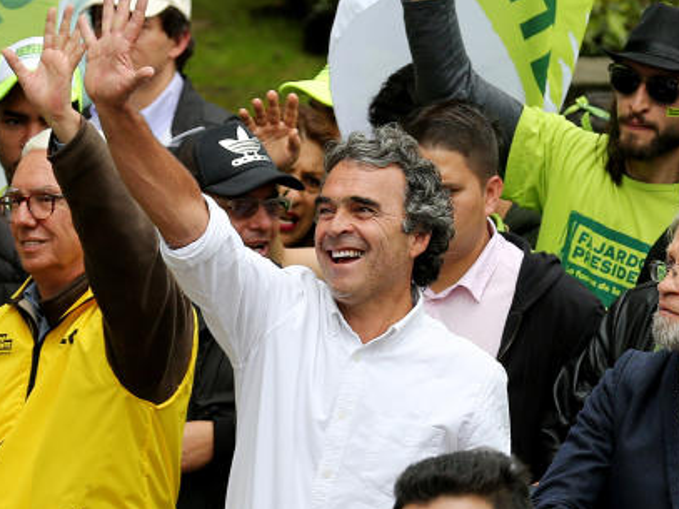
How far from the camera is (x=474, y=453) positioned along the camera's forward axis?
8867 mm

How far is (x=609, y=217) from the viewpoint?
42.8 feet

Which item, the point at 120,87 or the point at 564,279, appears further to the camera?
the point at 564,279

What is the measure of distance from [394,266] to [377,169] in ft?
0.83

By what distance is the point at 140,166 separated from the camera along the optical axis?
31.0 feet

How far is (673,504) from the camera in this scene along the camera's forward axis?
32.1 feet

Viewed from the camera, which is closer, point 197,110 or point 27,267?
point 27,267

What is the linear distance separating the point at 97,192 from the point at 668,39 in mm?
3873

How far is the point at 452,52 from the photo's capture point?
514 inches

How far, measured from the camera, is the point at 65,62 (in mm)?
9593

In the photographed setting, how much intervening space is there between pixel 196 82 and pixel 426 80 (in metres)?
15.1

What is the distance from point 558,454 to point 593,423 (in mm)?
119

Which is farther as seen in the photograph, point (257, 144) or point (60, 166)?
point (257, 144)

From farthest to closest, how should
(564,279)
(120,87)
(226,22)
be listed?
(226,22), (564,279), (120,87)

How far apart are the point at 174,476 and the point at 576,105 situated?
5.22 metres

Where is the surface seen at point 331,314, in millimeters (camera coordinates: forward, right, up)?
(10179, -20, -143)

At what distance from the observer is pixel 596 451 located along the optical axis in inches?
398

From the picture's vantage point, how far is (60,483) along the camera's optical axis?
10346 millimetres

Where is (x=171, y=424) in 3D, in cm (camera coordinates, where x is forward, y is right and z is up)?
(1064, -42, -42)

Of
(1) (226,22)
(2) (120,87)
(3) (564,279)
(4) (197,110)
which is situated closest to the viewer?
(2) (120,87)

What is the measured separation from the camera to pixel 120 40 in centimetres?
938

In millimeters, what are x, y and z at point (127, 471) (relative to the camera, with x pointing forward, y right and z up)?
(10401, -515, -527)

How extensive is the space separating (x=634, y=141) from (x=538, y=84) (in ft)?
5.18
